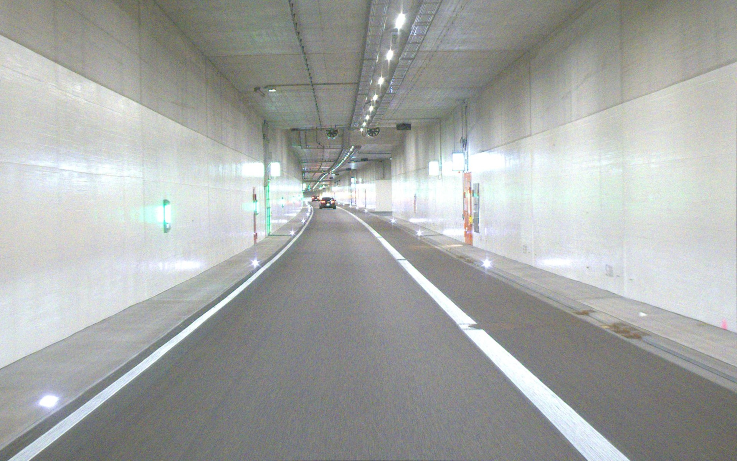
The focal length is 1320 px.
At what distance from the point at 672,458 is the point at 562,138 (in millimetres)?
20448

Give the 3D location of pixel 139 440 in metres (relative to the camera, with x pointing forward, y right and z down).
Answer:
(8.40, -1.45, 1.36)

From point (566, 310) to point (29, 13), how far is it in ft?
29.6

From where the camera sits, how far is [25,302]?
40.3 feet

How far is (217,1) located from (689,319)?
10.2 m

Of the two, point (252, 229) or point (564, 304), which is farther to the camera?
point (252, 229)

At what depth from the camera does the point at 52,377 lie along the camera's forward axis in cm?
1136

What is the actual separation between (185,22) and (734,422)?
17.5m

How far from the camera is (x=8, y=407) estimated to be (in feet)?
31.5

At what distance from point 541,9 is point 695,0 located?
7.81 meters

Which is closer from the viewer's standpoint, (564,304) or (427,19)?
(564,304)

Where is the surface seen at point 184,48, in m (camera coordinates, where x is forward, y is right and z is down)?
(24.68, -3.41, -3.30)

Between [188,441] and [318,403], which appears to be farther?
[318,403]

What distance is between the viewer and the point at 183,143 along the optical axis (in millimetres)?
23876

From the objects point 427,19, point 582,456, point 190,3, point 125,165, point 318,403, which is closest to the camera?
point 582,456

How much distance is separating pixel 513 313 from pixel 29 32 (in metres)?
7.94

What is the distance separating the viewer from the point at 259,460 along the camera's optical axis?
7.74 metres

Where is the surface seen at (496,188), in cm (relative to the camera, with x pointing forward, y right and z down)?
(4072, 406, -117)

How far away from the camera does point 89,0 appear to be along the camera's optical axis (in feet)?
51.8

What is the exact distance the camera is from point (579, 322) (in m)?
16.4

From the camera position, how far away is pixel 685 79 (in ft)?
57.0

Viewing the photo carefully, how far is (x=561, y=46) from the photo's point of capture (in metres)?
27.6

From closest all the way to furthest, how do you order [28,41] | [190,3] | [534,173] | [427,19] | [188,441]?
[188,441], [28,41], [190,3], [427,19], [534,173]
